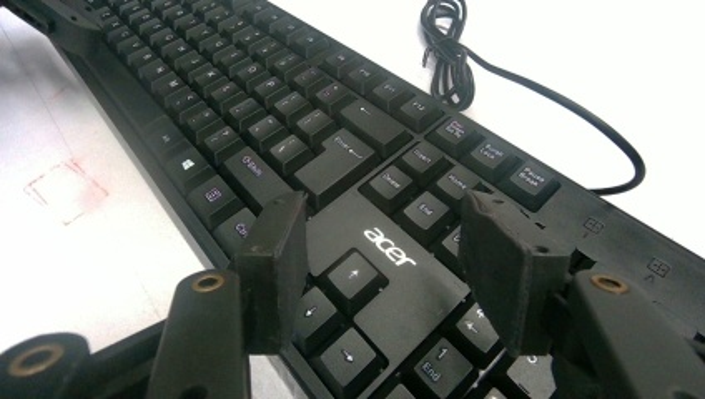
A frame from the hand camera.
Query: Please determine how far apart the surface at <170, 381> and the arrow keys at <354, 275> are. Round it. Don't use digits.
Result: Eight centimetres.
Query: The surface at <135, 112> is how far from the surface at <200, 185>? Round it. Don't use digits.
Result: Seven centimetres.
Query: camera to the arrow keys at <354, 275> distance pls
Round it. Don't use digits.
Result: Thirteen centimetres.
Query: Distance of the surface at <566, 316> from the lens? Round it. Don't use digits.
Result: Seven centimetres.
